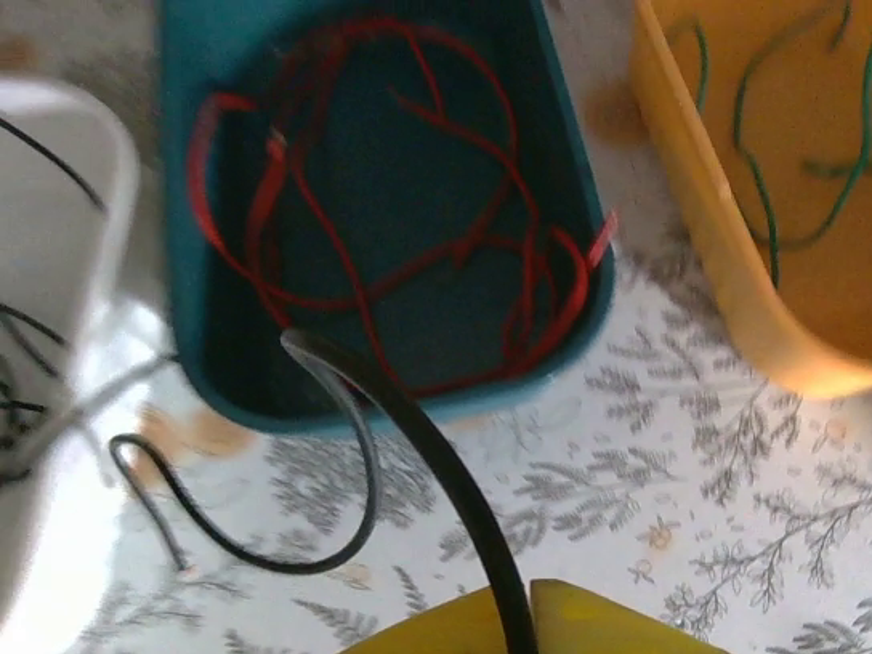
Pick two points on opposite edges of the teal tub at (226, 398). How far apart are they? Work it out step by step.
True size ≈ 16.5 cm
Edges: (167, 220), (600, 200)
Size in pixels = √((600 − 167)² + (220 − 200)²) = 433 px
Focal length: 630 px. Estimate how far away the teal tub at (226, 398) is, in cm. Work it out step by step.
Depth = focal length × true size / size in pixels = 630 × 16.5 / 433 = 24.0 cm
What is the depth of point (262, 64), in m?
0.323
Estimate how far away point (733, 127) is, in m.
0.325
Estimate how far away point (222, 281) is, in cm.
26.0
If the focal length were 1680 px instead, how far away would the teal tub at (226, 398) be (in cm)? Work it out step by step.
Depth = focal length × true size / size in pixels = 1680 × 16.5 / 433 = 64.0 cm
